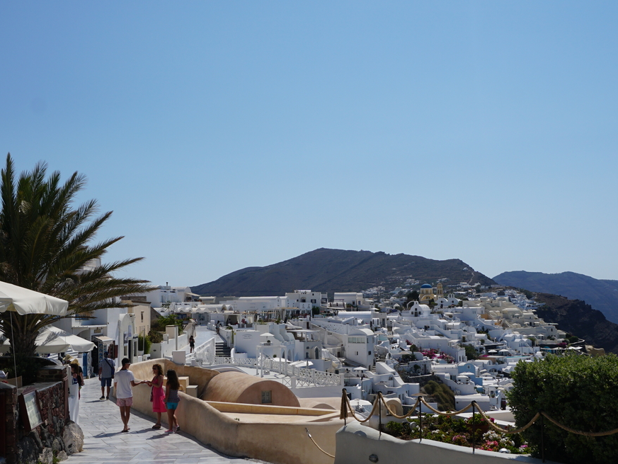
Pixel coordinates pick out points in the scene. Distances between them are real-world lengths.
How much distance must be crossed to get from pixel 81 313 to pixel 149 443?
3853mm

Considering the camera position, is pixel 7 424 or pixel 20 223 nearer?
pixel 7 424

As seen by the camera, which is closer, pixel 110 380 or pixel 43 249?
pixel 43 249

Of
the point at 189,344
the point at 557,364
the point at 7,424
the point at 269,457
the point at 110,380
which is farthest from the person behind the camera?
the point at 189,344

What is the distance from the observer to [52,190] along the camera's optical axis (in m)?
14.2

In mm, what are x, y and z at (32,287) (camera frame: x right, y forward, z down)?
(-5827, 13324, 1184)

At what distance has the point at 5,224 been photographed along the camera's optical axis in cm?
1355

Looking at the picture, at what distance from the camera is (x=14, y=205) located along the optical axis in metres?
13.5

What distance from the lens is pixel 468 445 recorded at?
7.05 meters

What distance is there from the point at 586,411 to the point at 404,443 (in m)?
2.82

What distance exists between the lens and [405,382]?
5775 cm

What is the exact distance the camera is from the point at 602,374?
17.2 ft

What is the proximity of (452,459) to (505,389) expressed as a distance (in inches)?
36.4

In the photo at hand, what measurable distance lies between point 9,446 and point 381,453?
4.85 m

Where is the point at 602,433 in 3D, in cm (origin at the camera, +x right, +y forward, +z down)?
(235, 507, 162)

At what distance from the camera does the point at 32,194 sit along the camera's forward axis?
13817mm

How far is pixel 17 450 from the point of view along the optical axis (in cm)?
828

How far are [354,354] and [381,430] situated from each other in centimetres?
6587

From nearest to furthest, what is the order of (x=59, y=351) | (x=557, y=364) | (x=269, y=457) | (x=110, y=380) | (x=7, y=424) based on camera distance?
(x=557, y=364), (x=7, y=424), (x=269, y=457), (x=59, y=351), (x=110, y=380)

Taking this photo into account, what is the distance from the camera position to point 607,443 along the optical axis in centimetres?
514

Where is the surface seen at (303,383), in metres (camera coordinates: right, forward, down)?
(-0.33, 35.70, 8.63)

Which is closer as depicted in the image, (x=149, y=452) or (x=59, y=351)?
(x=149, y=452)

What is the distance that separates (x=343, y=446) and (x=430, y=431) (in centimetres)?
155
